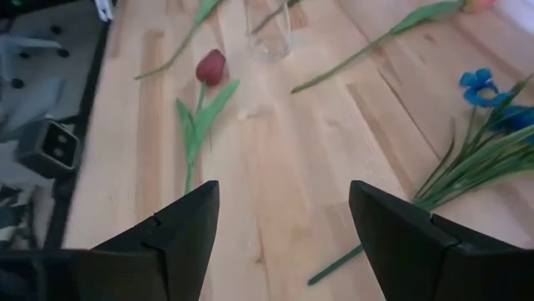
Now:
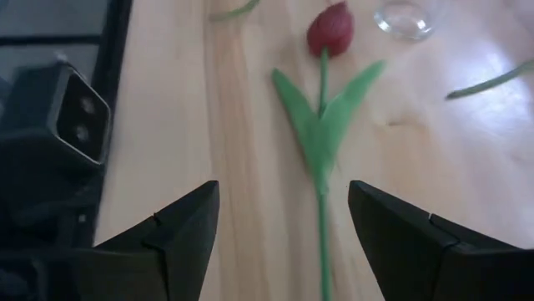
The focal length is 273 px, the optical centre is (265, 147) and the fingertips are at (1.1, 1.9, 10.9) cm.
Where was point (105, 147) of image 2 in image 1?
[76, 161]
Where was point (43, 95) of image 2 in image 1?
[36, 135]
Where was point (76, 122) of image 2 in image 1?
[55, 147]
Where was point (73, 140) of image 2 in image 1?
[54, 155]
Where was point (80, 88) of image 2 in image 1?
[56, 129]
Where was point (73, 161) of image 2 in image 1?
[54, 167]
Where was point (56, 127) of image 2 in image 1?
[42, 149]
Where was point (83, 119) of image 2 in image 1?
[59, 145]
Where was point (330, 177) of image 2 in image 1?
[198, 155]
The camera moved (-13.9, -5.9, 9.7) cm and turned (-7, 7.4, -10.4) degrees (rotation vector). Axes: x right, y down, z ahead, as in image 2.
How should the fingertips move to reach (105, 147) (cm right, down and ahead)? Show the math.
Same point in image 1: (76, 161)
Lens distortion: small
Corrected for the turn = (76, 161) rotated by (7, -7.4, 10.4) degrees = (20, 86)
Disparity in x = 20 - 105 = -85 px
Pixels from centre = 20 - 265 = -245 px
Depth = (focal length * move right - pixels from centre * move ahead) / disparity = (273 * (-13.9) - (-245) * 9.7) / (-85) = (-3794.7 - (-2376.5)) / (-85) = -1418.2 / (-85) = 16.7 cm
Right of the camera = (x - centre x) * depth / focal length = (105 - 265) * 16.7 / 273 = -9.8 cm
Down from the camera = (y - centre y) * depth / focal length = (147 - 147) * 16.7 / 273 = 0.0 cm
Offset = (right, down, depth) - fingertips = (-9.8, 0.0, 16.7) - (1.1, 1.9, 10.9) = (-10.9, -1.9, 5.8) cm
If I closed now, would that point be between the fingertips? no
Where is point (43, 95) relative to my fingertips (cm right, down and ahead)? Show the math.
Same point in image 1: (36, 135)
Lens distortion: small
Corrected for the turn = (36, 135) rotated by (7, -7.4, 10.4) degrees = (-28, 46)
Disparity in x = -28 - 43 = -71 px
Pixels from centre = -28 - 265 = -293 px
Depth = (focal length * move right - pixels from centre * move ahead) / disparity = (273 * (-13.9) - (-293) * 9.7) / (-71) = (-3794.7 - (-2842.1)) / (-71) = -952.6 / (-71) = 13.4 cm
Right of the camera ~ -11.1 cm
Down from the camera ~ -2.6 cm
Offset = (right, down, depth) - fingertips = (-11.1, -2.6, 13.4) - (1.1, 1.9, 10.9) = (-12.2, -4.5, 2.5) cm
If I closed now, would that point be between the fingertips? no
